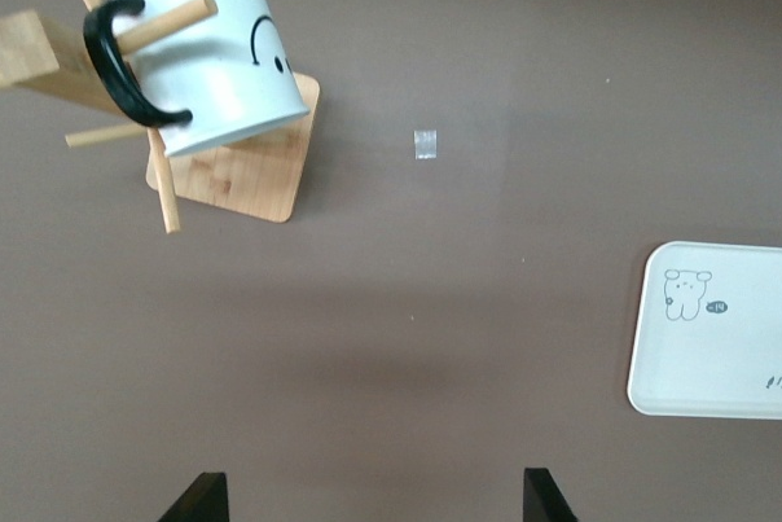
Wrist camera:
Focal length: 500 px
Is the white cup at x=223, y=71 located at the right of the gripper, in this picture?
No.
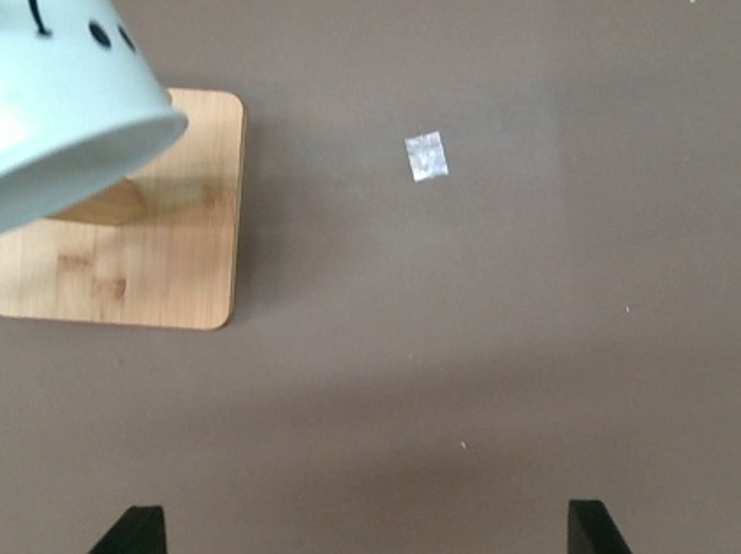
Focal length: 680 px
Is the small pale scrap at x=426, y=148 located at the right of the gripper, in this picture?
Yes.
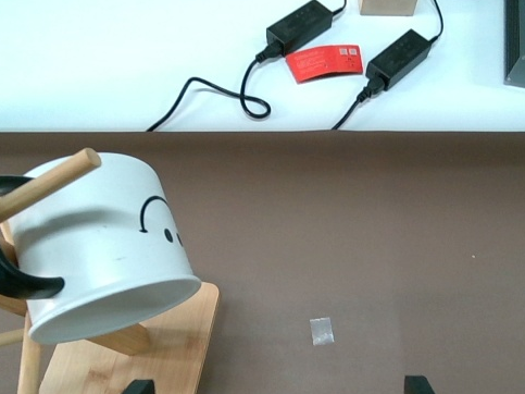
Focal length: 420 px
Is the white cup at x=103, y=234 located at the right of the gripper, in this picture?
No.
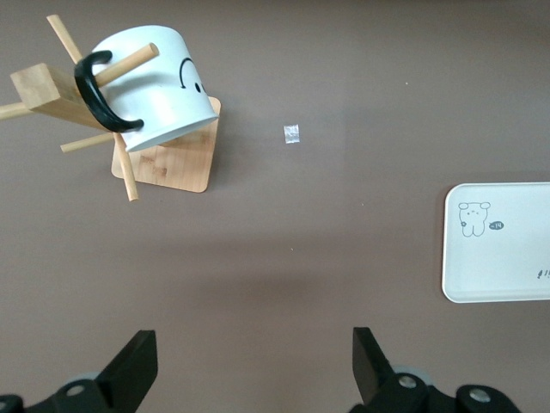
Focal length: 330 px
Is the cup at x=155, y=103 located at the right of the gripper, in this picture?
No.
